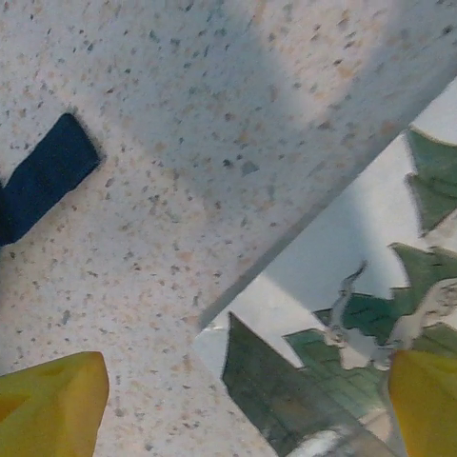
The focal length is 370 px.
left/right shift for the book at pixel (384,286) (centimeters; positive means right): 3.6
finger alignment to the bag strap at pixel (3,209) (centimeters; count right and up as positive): (-9.8, 1.5)
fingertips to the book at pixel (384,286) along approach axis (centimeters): 1.3
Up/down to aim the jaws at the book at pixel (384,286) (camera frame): up
